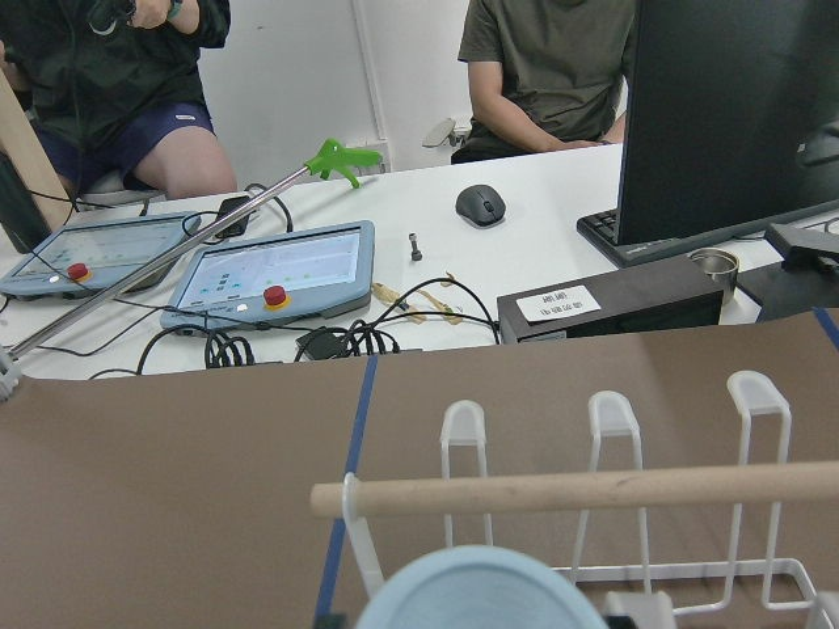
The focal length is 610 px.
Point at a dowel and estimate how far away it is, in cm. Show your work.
Location: (793, 481)
Edge pixels: (596, 472), (597, 507)
Apparent size = √((597 − 596)² + (507 − 472)²) = 35 px
True size ≈ 1.3 cm
Depth = focal length × true size / apparent size = 610 × 1.3 / 35 = 22.7 cm
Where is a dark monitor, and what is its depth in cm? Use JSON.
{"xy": [732, 144], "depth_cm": 55.7}
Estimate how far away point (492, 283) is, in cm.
83.6
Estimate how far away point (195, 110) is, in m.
1.49
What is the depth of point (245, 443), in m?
0.51
